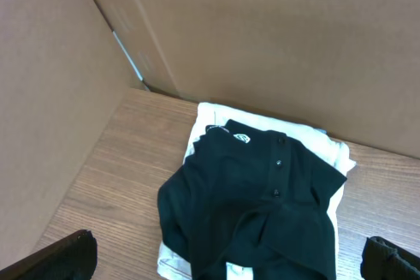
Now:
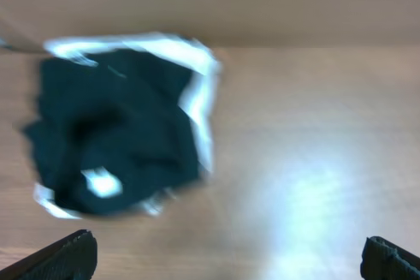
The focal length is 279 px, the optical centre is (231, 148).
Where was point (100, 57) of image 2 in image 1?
[257, 136]
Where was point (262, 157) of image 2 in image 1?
hidden
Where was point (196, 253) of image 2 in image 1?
out of view
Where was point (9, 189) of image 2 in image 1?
[113, 221]
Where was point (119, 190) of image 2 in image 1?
out of view
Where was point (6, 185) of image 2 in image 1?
[111, 215]
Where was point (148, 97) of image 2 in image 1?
[298, 191]
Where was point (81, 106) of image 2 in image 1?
[235, 185]
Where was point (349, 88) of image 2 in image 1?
out of view
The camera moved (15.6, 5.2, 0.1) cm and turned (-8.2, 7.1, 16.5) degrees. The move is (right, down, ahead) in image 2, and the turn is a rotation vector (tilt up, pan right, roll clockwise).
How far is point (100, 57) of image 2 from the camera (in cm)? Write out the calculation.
Same point in image 1: (257, 136)
Lens distortion: small
Without the rotation = (257, 136) rotated by (8.2, -7.1, -16.5) degrees = (213, 94)
Parallax in x = 213 − 100 = 113 px
Pixels from centre = 213 − 231 = -18 px
Depth = (focal length × move right − pixels from centre × move ahead) / parallax = (279 × 15.6 − (-18) × 0.1) / 113 = (4352.4 − (-1.8)) / 113 = 4354.2 / 113 = 38.5 cm
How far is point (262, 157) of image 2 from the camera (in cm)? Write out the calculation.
Same point in image 1: hidden, so can't triangulate
Estimated depth ≈ 46.9 cm
